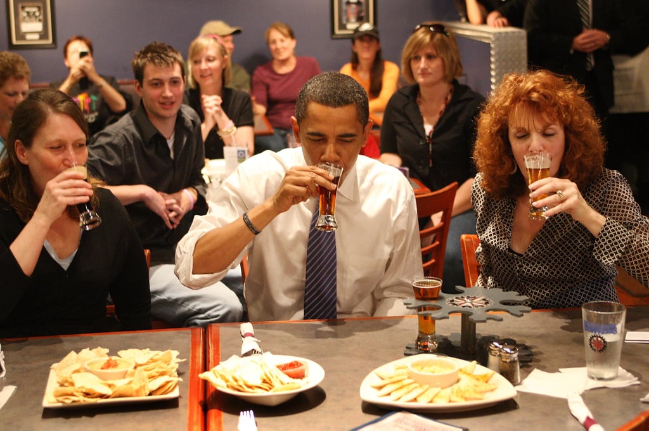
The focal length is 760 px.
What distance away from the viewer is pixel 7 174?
99.4 inches

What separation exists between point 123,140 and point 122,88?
3983mm

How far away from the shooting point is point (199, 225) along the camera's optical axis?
8.15ft

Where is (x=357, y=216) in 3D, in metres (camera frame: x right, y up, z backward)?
(0.11, 0.00, -2.61)

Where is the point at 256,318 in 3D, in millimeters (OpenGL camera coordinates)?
(-239, -361, -2652)

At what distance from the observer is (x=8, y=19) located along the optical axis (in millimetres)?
8484

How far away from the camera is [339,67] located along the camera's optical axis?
8.99 metres

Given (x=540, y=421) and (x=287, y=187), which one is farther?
(x=287, y=187)

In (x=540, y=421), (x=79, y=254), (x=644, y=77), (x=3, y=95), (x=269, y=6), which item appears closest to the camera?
(x=540, y=421)

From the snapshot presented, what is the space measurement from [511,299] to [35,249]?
4.58 feet

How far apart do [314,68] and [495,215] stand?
18.7 ft

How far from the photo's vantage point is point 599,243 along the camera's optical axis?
234cm

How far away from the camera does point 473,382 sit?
1723 mm

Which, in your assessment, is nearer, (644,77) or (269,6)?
(644,77)

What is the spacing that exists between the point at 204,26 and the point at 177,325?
5.29 meters

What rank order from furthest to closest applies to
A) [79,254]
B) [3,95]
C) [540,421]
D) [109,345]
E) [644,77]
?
[644,77] > [3,95] > [79,254] > [109,345] > [540,421]

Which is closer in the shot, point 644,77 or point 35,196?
point 35,196

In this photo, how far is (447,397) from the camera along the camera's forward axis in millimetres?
1680

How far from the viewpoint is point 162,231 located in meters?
3.91

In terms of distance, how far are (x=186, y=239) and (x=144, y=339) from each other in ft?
1.41

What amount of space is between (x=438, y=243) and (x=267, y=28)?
19.8 ft

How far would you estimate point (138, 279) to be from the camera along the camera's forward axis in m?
2.67

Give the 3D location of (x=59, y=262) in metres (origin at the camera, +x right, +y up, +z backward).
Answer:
(-0.86, -0.15, -2.45)
